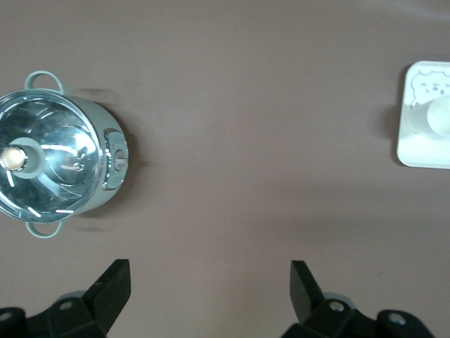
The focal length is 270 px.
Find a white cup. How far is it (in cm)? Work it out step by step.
Position in the image: (430, 117)
Endpoints: (428, 101), (428, 133)
Apparent size = 133 - 101 = 32 px
Actual size: about 5.9 cm
Depth = focal length * actual size / apparent size = 270 * 5.9 / 32 = 49.8 cm
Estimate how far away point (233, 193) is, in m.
0.62
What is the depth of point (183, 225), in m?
0.63
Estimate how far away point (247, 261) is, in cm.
62.9
